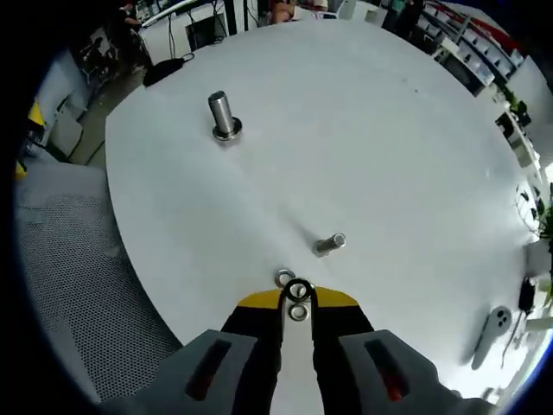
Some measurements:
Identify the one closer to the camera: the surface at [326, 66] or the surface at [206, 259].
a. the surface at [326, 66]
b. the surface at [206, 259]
b

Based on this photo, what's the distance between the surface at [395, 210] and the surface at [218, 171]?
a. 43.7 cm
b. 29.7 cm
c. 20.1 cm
c

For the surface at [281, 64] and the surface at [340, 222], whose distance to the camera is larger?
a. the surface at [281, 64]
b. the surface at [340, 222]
a

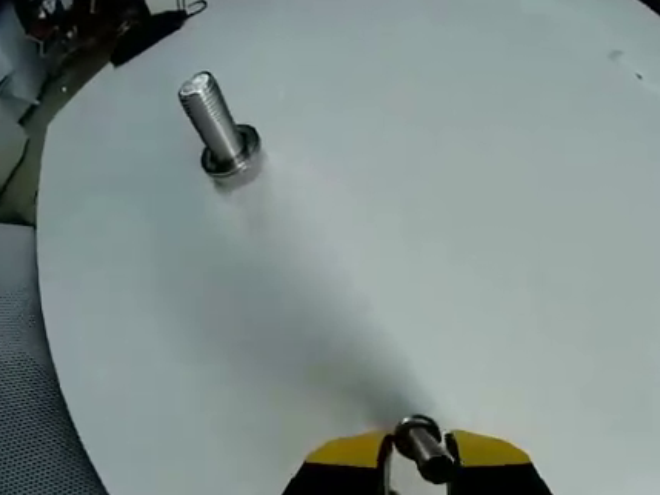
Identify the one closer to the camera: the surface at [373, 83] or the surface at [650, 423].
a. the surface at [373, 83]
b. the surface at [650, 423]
b

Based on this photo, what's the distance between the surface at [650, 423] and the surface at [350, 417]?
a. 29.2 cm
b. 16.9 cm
b

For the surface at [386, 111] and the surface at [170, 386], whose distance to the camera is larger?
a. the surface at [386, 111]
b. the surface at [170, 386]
a

